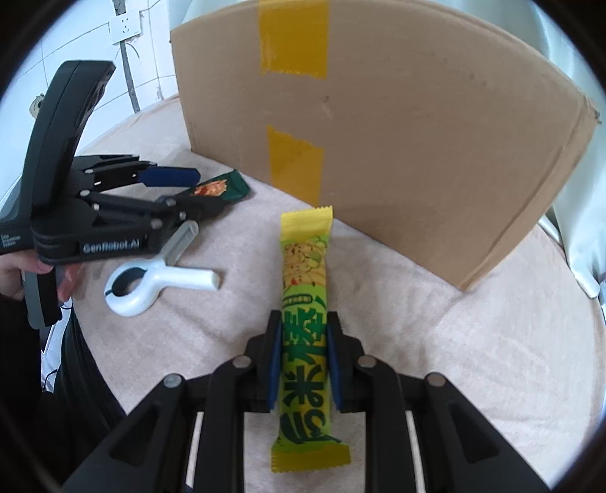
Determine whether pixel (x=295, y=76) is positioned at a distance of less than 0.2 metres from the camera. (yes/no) yes
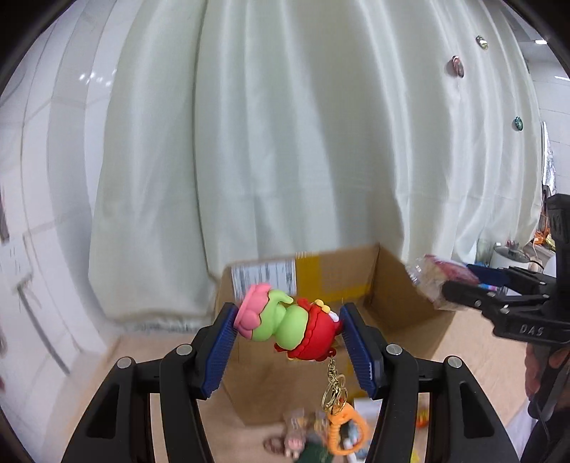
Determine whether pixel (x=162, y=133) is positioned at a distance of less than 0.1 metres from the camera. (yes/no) no
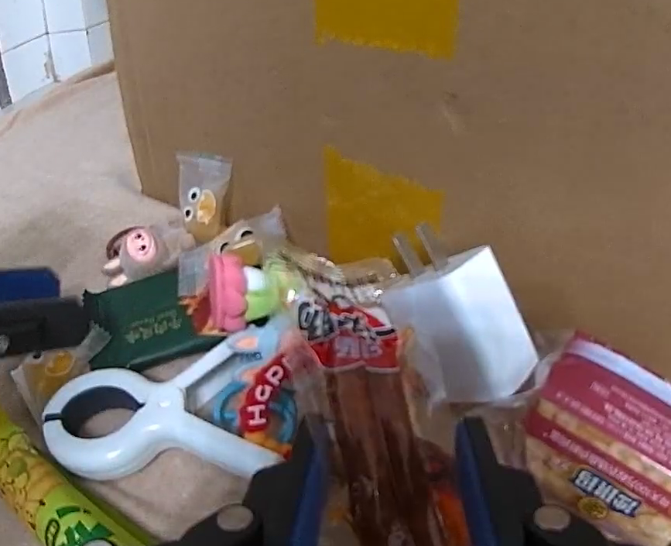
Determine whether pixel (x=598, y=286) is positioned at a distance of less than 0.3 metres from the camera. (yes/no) yes
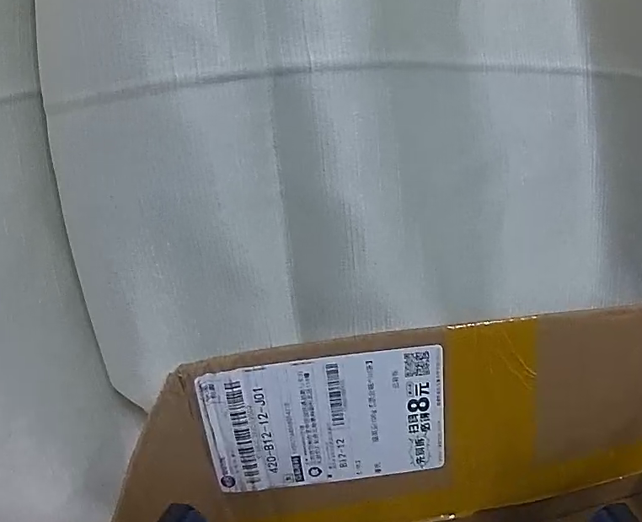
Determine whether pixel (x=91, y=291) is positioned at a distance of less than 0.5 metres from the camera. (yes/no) yes
